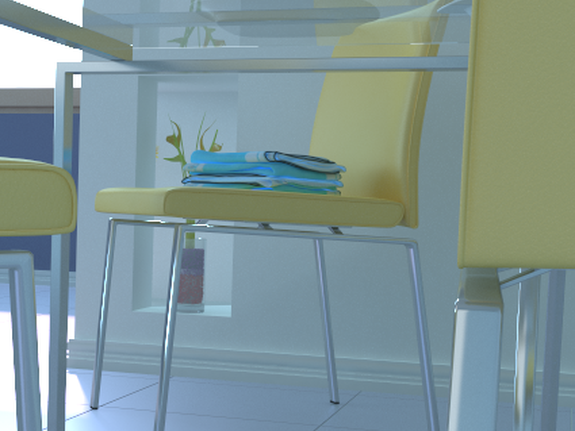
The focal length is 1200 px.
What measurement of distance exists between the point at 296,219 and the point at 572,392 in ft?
2.62

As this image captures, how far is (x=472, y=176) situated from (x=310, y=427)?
4.55 feet

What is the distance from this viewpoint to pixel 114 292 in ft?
8.20

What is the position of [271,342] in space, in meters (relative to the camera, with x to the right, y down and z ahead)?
(-0.03, 0.26, 2.43)

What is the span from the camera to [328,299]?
2.17 m

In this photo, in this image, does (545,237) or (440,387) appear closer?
(545,237)

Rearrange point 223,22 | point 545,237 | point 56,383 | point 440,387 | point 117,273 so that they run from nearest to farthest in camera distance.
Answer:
point 545,237 < point 223,22 < point 56,383 < point 440,387 < point 117,273

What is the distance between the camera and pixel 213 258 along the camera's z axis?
2823 mm

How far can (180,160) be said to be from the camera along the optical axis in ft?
8.29

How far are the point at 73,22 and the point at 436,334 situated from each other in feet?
3.73

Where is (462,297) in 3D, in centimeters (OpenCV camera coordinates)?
(9, 4, 62)

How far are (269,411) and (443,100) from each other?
70 cm

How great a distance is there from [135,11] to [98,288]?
1.21 meters

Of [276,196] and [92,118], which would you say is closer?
[276,196]

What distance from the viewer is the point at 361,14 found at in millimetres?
1388

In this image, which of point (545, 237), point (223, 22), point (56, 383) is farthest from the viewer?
point (56, 383)

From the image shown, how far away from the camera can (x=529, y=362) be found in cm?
147

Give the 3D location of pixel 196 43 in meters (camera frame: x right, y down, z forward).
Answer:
(-0.13, -0.24, 1.66)

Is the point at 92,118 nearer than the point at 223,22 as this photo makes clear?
No

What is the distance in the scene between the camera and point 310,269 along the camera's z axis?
241 cm

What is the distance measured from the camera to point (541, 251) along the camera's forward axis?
599mm

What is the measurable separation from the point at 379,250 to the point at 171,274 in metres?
0.76

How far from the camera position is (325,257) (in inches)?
94.5
